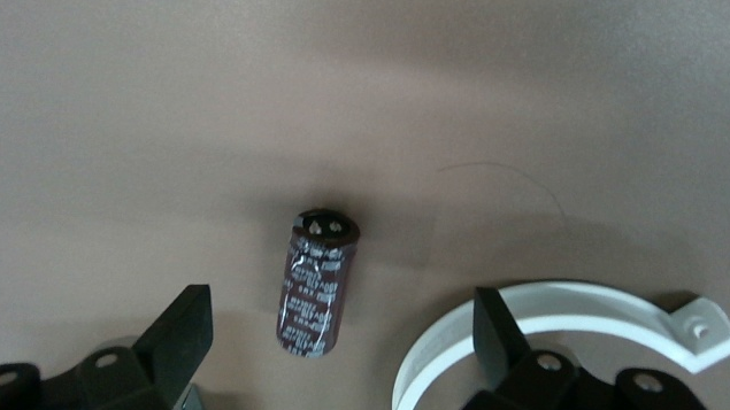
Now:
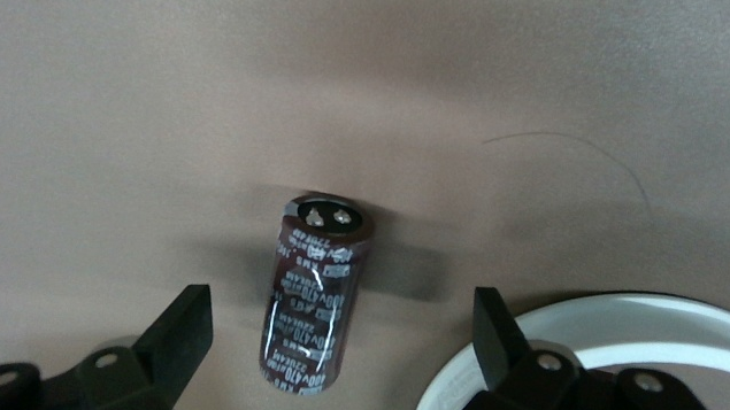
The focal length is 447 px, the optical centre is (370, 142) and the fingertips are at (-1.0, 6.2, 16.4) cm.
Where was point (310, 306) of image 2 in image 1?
[313, 291]
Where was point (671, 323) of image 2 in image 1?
[585, 302]
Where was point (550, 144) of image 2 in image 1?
[487, 171]
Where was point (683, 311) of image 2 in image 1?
[594, 294]
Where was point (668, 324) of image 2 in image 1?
[582, 303]
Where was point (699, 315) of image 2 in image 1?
[607, 296]
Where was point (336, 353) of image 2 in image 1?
[333, 325]
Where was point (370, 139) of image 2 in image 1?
[355, 169]
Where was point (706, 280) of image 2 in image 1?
[612, 270]
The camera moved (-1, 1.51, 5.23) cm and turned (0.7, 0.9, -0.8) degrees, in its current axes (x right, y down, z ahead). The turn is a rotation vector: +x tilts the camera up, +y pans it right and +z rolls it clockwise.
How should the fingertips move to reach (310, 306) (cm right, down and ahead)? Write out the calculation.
Same point in image 1: (313, 291)
Lens distortion: small
With the camera's turn undone = (313, 291) rotated by (-0.7, -0.9, 0.8) degrees = (303, 297)
Parallax in y = 297 - 306 = -9 px, too small to triangulate
Estimated depth ≈ 13.7 cm
Right of the camera = (x - centre x) * depth / focal length = (310 - 370) * 13.7 / 447 = -1.8 cm
Down from the camera = (y - centre y) * depth / focal length = (306 - 142) * 13.7 / 447 = 5.0 cm
Offset = (right, down, depth) - fingertips = (-1.8, 5.0, 13.7) - (-1.0, 6.2, 16.4) = (-0.8, -1.2, -2.7) cm
If I closed now, would that point be between the fingertips? maybe
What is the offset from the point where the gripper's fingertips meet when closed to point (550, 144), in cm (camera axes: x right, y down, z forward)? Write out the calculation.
Same point in image 1: (487, 171)
Lens distortion: small
With the camera's turn undone = (487, 171) rotated by (-0.7, -0.9, 0.8) degrees = (479, 178)
Parallax in x = 479 - 550 = -71 px
Pixels from centre = 479 - 370 = 109 px
Depth = (focal length * move right - pixels from centre * move ahead) / parallax = (447 * (-1) - 109 * 5.23) / (-71) = (-447 - 570.07) / (-71) = -1017.07 / (-71) = 14.3 cm
Right of the camera = (x - centre x) * depth / focal length = (550 - 370) * 14.3 / 447 = 5.8 cm
Down from the camera = (y - centre y) * depth / focal length = (144 - 142) * 14.3 / 447 = 0.1 cm
Offset = (right, down, depth) - fingertips = (5.8, 0.1, 14.3) - (-1.0, 6.2, 16.4) = (6.8, -6.1, -2.1) cm
If I closed now, would that point be between the fingertips? no
